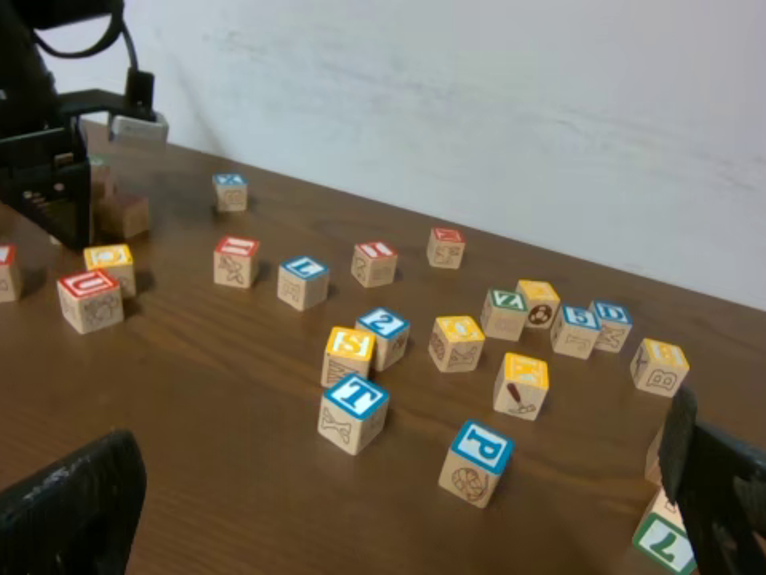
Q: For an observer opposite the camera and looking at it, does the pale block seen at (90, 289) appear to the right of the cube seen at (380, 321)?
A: Yes
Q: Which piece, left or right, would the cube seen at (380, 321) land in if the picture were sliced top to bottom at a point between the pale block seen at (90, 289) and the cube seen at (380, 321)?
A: Right
